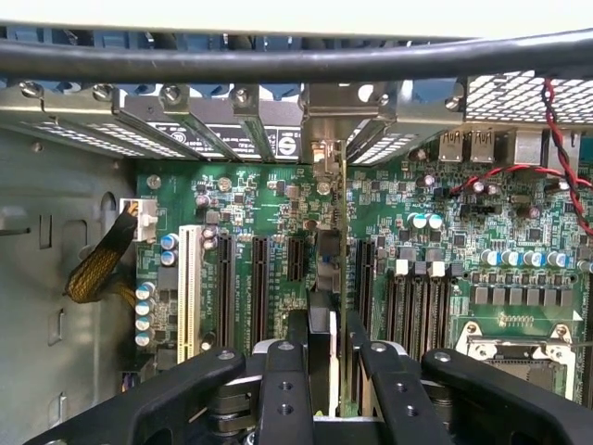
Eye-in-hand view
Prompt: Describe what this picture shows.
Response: A black gripper reaches into an open computer case and holds an upright card over a green motherboard.

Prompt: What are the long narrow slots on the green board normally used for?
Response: They are used to plug in expansion cards or memory modules.

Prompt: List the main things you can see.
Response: Gripper, motherboard, upright card, slots, cables, metal case

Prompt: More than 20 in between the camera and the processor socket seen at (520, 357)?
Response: No

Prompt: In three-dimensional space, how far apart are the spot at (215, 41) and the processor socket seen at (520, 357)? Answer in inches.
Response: About 9.5 in

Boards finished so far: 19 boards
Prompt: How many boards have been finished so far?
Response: 19 boards

